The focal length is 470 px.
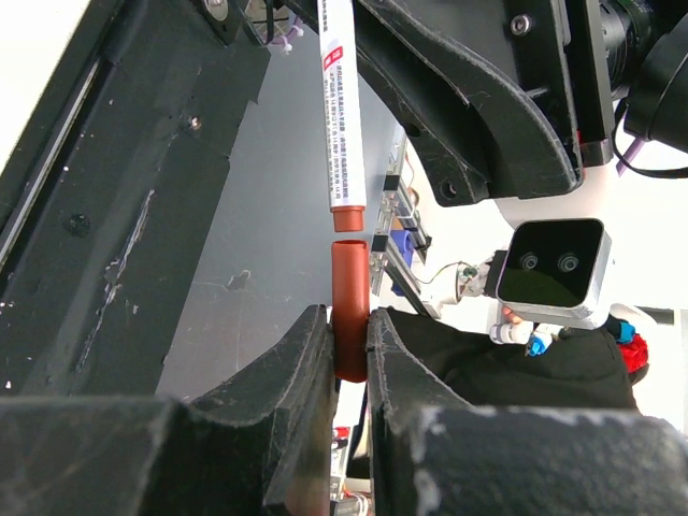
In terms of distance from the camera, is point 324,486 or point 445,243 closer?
point 324,486

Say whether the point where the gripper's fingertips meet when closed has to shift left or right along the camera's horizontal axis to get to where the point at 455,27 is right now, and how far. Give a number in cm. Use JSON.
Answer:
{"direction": "right", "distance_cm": 3.4}

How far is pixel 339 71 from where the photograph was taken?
0.443ft

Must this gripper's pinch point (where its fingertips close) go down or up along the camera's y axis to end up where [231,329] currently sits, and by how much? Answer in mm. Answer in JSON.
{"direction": "down", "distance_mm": 50}

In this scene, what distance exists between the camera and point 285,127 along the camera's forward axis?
517 millimetres

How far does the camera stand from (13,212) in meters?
0.265

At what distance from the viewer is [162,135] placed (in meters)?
0.360

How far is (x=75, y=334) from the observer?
11.87 inches

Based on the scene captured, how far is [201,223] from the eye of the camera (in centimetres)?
40.4

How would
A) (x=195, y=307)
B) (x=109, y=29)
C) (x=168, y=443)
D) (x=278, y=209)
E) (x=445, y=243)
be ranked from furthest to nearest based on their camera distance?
(x=445, y=243)
(x=278, y=209)
(x=195, y=307)
(x=109, y=29)
(x=168, y=443)

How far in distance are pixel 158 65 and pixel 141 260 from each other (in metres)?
0.146

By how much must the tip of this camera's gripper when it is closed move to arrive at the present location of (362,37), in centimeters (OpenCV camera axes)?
(0.4, -9.0, 0.1)

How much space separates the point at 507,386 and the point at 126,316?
845 millimetres

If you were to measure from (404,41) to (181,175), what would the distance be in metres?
0.277

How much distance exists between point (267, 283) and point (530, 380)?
2.334ft

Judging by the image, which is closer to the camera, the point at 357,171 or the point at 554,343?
the point at 357,171

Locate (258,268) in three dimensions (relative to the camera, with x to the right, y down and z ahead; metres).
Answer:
(-0.087, 0.011, 0.484)

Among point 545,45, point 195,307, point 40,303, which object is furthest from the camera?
point 195,307

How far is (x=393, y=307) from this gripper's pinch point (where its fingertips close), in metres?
0.905

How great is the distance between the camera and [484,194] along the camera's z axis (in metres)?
0.201

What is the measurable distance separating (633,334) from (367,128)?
1889mm

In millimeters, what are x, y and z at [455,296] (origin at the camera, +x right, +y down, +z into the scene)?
(247, 85, 1020)

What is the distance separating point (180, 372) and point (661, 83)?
1.232ft

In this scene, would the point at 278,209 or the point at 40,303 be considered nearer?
the point at 40,303

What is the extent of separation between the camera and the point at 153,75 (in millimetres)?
347

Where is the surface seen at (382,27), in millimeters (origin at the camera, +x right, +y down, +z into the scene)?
(13, -76, 152)

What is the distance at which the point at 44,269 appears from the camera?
0.926 feet
